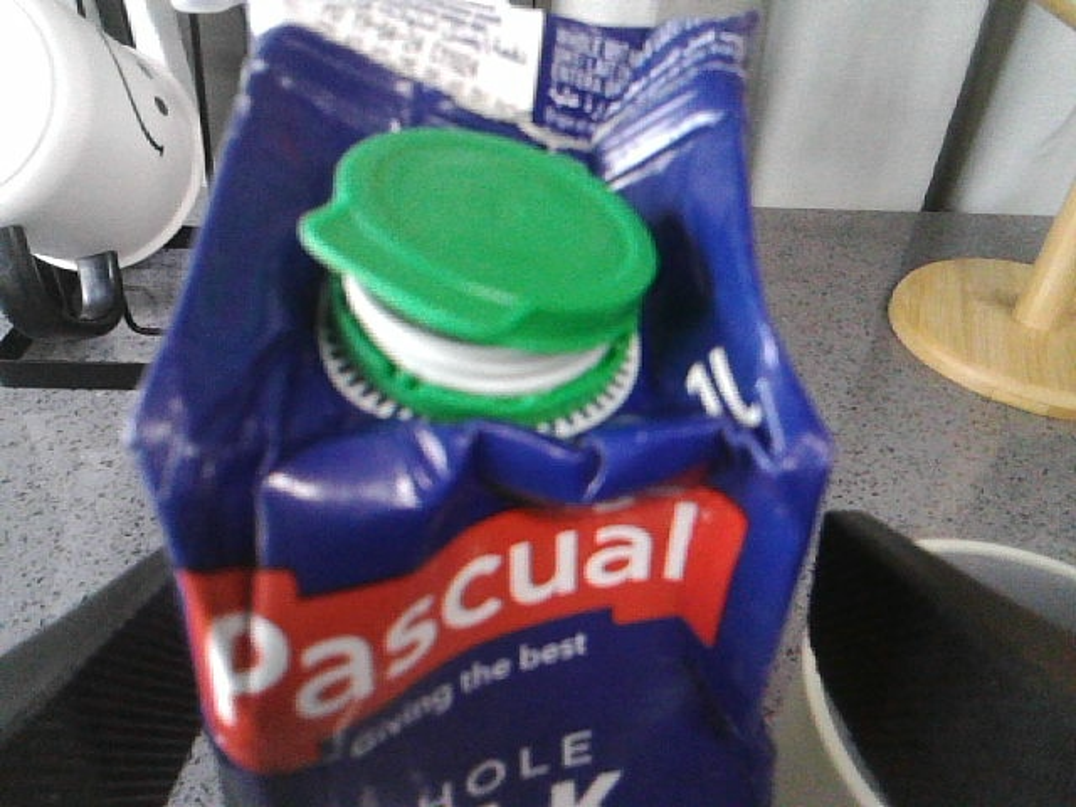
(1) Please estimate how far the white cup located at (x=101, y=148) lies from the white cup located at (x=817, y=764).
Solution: Approximately 26.7cm.
